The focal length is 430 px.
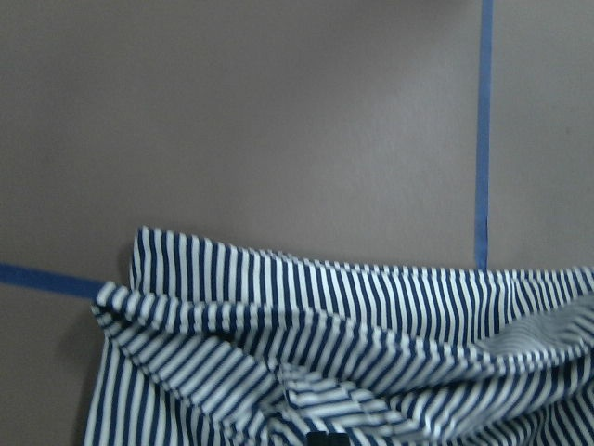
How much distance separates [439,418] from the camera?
21.9cm

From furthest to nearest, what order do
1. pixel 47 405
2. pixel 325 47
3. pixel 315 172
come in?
pixel 325 47
pixel 315 172
pixel 47 405

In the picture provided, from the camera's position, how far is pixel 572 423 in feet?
0.80

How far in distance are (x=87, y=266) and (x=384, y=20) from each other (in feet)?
0.86

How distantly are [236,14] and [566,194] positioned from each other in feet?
0.87

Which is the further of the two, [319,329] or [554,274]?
[554,274]

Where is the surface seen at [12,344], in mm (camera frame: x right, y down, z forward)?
(-138, 57, 208)

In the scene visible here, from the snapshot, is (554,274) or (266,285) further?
(554,274)

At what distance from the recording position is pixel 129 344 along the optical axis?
0.21m

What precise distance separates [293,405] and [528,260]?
0.19m

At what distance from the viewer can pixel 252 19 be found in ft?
0.96

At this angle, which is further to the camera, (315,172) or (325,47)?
(325,47)

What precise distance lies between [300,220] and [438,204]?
3.77 inches

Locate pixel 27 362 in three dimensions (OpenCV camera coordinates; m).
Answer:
(-0.130, 0.066, 0.207)

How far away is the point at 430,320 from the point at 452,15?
0.24 metres

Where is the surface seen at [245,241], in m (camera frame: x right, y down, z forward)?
(-0.030, 0.009, 0.246)

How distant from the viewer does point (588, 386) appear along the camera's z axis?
24.1cm

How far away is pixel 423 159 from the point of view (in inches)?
11.50

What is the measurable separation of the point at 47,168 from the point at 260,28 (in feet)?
0.53

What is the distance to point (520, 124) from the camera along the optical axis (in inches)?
12.69

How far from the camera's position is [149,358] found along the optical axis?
0.21 meters

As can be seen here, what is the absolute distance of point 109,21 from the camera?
0.27 m

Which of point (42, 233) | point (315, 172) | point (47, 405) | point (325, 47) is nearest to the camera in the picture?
point (47, 405)
